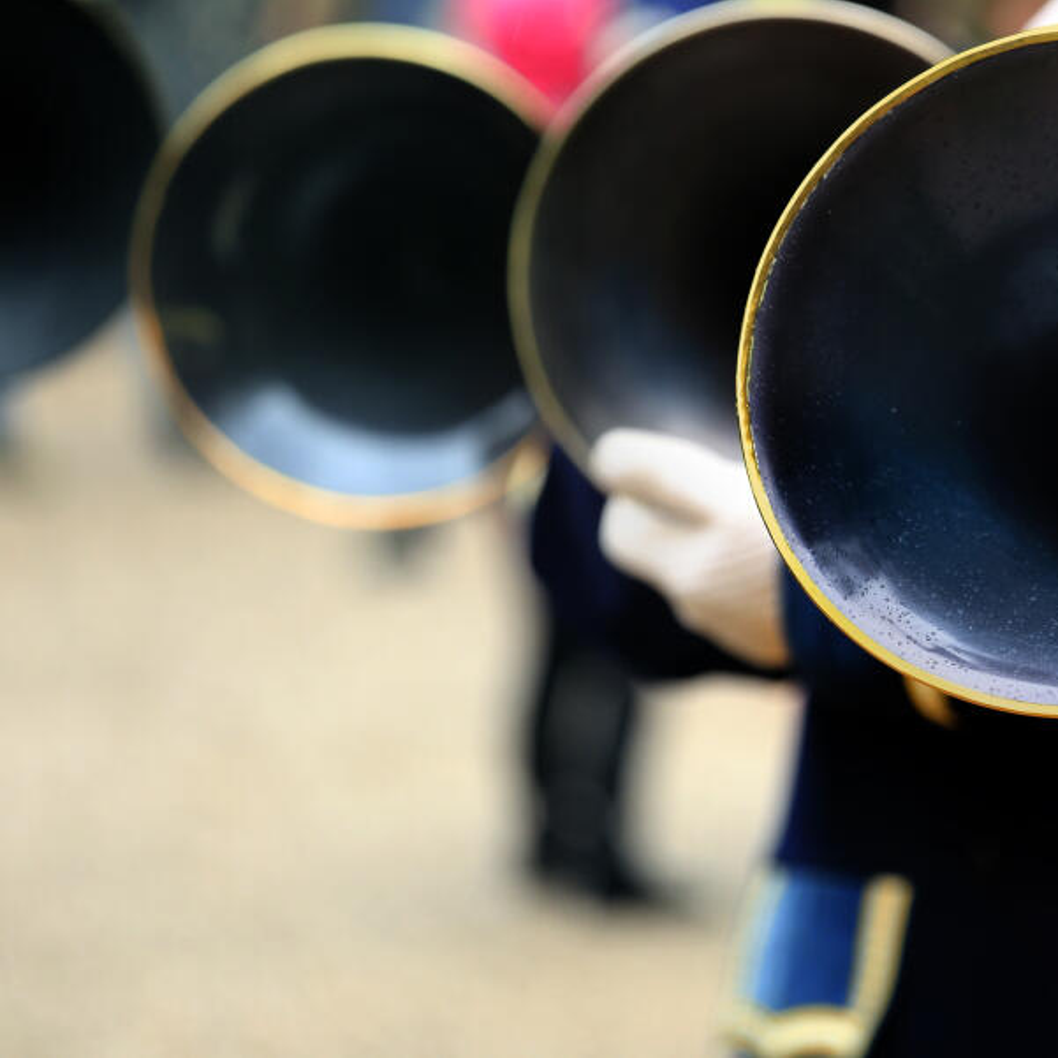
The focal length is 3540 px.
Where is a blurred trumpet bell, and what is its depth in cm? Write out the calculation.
Pixel: (344, 275)
Edge pixels: (344, 29), (347, 523)
Apparent size = sqrt((347 - 344)^2 + (523 - 29)^2) = 494 px
True size: about 33.5 cm
Distance = focal length * true size / apparent size = 3540 * 33.5 / 494 = 240.1 cm
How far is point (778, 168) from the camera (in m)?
2.27
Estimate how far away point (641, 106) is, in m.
2.23
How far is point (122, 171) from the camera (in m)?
2.47
